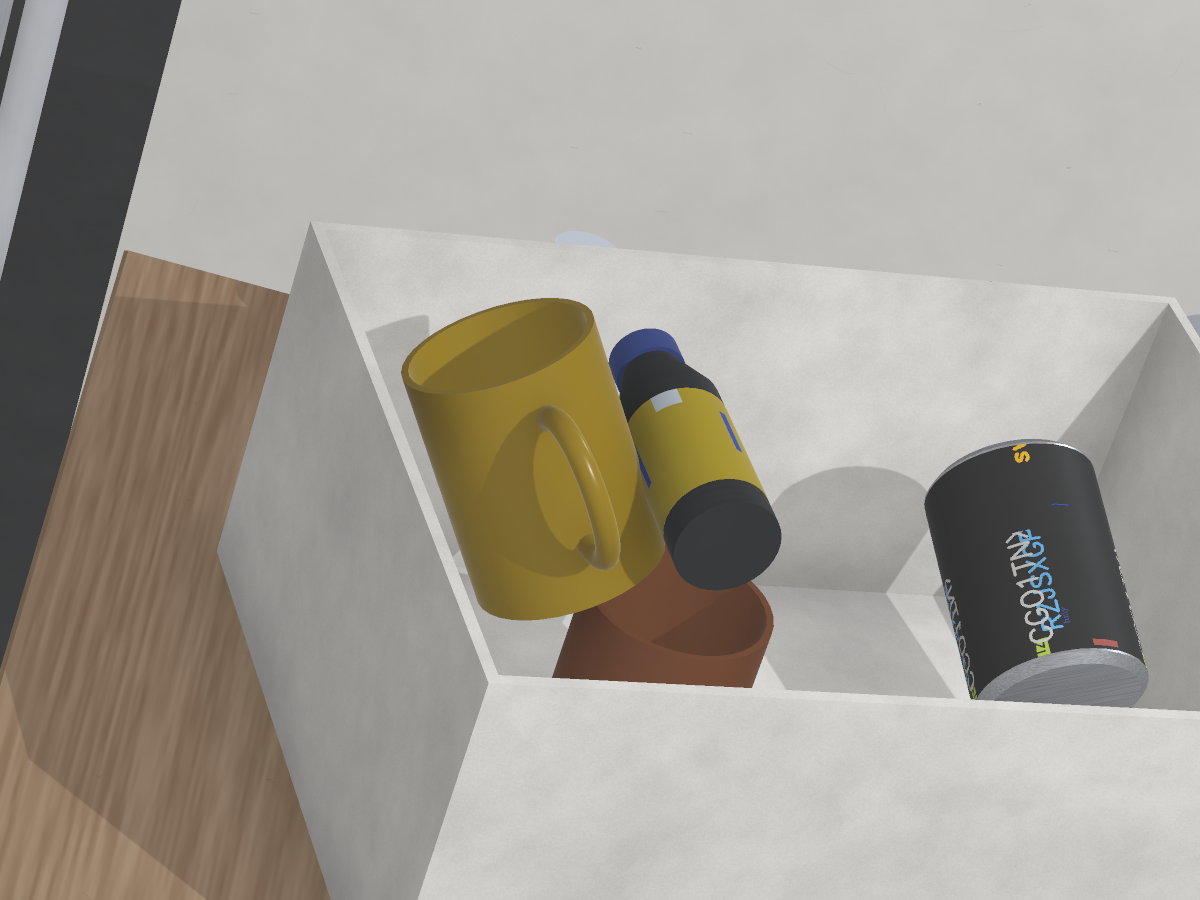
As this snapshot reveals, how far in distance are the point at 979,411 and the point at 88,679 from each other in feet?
1.384

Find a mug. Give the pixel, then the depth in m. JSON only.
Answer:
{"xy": [533, 458], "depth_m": 1.858}

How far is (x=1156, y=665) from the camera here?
2.055 meters

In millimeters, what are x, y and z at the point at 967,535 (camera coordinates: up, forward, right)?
(-36, 1970, 154)

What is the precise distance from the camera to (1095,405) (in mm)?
2091

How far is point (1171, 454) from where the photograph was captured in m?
2.055

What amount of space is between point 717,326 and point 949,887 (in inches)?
11.87

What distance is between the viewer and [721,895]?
5.880 ft

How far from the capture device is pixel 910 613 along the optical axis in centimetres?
211.7

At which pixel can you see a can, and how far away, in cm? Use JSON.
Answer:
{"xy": [1034, 578], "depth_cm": 194.6}

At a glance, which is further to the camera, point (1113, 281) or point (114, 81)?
point (114, 81)

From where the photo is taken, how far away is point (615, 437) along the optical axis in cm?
187.9

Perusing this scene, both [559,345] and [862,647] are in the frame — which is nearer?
[559,345]

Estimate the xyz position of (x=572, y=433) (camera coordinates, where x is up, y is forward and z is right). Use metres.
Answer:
(0.006, 1.831, -0.011)

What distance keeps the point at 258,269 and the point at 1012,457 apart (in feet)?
2.428

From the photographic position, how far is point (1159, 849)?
72.47 inches

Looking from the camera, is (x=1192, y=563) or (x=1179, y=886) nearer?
(x=1179, y=886)

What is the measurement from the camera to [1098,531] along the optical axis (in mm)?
1971

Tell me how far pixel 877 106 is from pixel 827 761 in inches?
32.64
